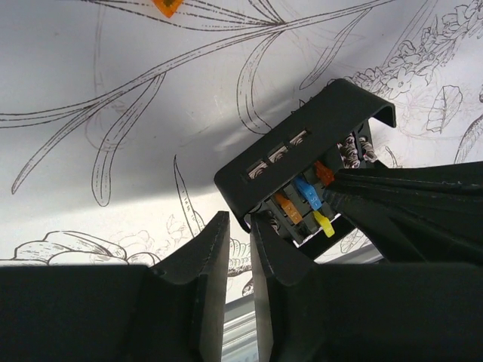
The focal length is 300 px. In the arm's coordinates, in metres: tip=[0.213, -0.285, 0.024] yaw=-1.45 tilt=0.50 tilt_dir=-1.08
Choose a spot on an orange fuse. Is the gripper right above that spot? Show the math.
Orange fuse: at (285, 204)
Spot straight below the gripper: (215, 195)
Offset right in the image ~ 0.025 m
Offset up in the image ~ 0.008 m (as if seen from straight overhead; perspective puts the point's pixel below the landing spot)
Image right, in the arm's axes = (cos(yaw), sin(yaw)) = (cos(-1.45), sin(-1.45)) = (0.121, -0.993)
Image up, in the arm's axes = (-sin(yaw), cos(yaw)) = (0.993, 0.121)
Move = offset right * image right + offset up * image up = 0.025 * (0.121, -0.993) + 0.008 * (0.993, 0.121) = (0.011, -0.024) m
New position = tip + move = (0.213, -0.285) + (0.011, -0.024) = (0.224, -0.309) m
Distance to move = sqrt(0.011**2 + (-0.024)**2) = 0.026 m
Lined up (within 0.02 m)? 0.026 >= 0.02, so no
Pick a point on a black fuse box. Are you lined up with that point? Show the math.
Black fuse box: at (329, 127)
Spot straight below the gripper: (215, 195)
Offset right in the image ~ 0.049 m
Offset up in the image ~ 0.041 m
Image right, in the arm's axes = (cos(yaw), sin(yaw)) = (cos(-1.45), sin(-1.45)) = (0.121, -0.993)
Image up, in the arm's axes = (-sin(yaw), cos(yaw)) = (0.993, 0.121)
Move = offset right * image right + offset up * image up = 0.049 * (0.121, -0.993) + 0.041 * (0.993, 0.121) = (0.047, -0.044) m
New position = tip + move = (0.213, -0.285) + (0.047, -0.044) = (0.260, -0.329) m
Distance to move = sqrt(0.047**2 + (-0.044)**2) = 0.064 m
Lined up (within 0.02 m)? 0.064 >= 0.02, so no
